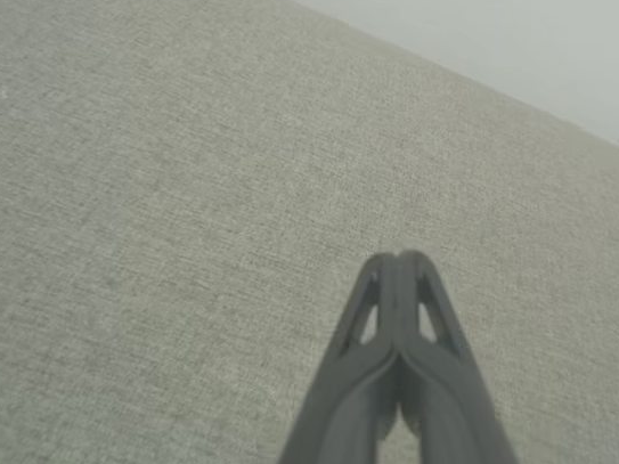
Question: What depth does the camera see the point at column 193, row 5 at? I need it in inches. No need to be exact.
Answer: Estimated at 15 inches.

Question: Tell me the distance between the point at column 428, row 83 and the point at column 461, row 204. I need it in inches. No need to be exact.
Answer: Roughly 6 inches.

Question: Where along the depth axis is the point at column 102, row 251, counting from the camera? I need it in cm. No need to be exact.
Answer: About 22 centimeters.

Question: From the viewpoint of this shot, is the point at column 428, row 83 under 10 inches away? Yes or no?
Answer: No.

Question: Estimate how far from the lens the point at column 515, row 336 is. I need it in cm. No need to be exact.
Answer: Its depth is about 24 centimeters.

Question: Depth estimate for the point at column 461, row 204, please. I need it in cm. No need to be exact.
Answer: That's 30 centimeters.

